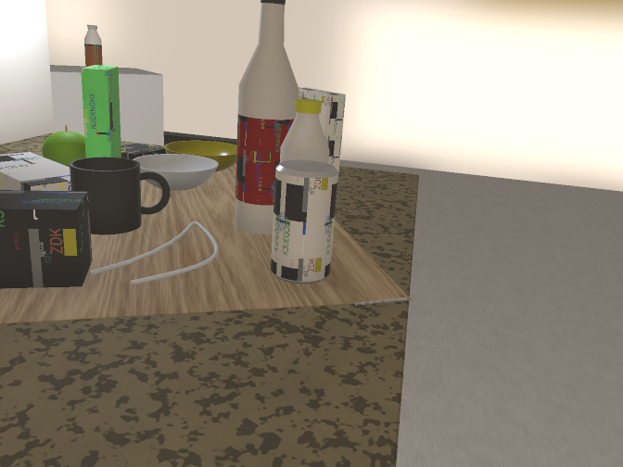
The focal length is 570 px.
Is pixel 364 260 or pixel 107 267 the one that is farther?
pixel 364 260

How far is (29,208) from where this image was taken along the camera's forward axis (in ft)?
1.759

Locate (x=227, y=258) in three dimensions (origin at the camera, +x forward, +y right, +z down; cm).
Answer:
(66.5, -9.7, 2.9)

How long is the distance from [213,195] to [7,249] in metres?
0.400

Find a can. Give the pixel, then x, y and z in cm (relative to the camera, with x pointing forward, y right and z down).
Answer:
(303, 220), at (58.5, -0.8, -1.3)

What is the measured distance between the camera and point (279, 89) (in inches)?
27.48

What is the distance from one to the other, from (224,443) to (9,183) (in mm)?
601

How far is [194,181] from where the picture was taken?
0.908 meters

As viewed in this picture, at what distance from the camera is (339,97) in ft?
2.731

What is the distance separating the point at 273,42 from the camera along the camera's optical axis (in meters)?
0.699

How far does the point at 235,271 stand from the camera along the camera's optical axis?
633mm

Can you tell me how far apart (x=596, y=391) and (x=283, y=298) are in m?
1.742

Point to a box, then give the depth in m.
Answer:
(6, 239), 0.539 m

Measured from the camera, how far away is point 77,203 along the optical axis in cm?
56.3

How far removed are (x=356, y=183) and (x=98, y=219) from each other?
502 millimetres

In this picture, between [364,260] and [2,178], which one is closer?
[364,260]

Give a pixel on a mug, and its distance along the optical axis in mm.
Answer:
[115, 192], 700 mm

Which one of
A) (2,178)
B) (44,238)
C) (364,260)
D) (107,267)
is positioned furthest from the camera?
(2,178)

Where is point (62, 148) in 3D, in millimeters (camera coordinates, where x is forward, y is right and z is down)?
(935, -401, -137)

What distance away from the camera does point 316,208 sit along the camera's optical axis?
58.3 cm
